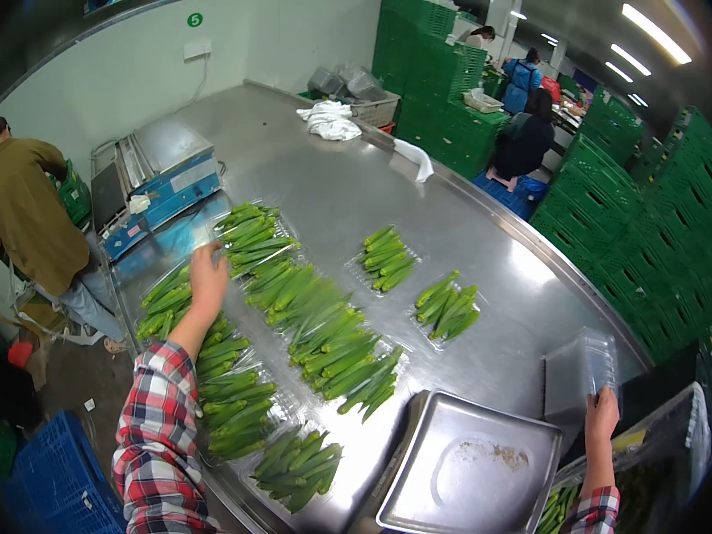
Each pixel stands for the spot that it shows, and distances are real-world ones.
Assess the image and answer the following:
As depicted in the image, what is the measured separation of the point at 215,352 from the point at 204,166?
0.514m

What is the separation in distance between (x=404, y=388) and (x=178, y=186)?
2.469ft

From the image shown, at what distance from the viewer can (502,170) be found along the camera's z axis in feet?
6.362

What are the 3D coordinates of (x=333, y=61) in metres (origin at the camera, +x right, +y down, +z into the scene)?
(-0.148, -1.516, 1.600)

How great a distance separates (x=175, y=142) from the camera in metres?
0.622

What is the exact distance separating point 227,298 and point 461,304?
535 mm

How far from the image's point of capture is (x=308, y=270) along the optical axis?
21.68 inches

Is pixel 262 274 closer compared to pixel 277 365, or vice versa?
pixel 277 365

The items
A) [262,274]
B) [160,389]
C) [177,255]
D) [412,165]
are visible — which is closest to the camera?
[160,389]

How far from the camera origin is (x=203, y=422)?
35.1 centimetres

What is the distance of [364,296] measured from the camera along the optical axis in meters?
0.614

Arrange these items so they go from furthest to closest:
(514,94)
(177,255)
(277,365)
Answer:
1. (514,94)
2. (177,255)
3. (277,365)

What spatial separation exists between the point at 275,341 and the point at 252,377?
0.343 ft

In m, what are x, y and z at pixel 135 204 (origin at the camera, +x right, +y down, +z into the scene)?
(-0.570, -0.163, 0.528)

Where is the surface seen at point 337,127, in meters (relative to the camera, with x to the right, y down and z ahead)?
(-0.067, -0.531, 0.949)

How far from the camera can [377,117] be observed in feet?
6.379

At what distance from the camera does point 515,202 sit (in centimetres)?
201.0

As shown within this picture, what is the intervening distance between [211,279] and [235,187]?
0.539m

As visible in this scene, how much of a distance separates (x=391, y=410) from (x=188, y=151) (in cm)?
81.0

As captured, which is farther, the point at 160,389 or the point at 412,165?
the point at 412,165

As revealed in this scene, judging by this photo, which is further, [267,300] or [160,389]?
[267,300]

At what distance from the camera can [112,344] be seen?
39.31 inches

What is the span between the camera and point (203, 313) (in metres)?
0.348
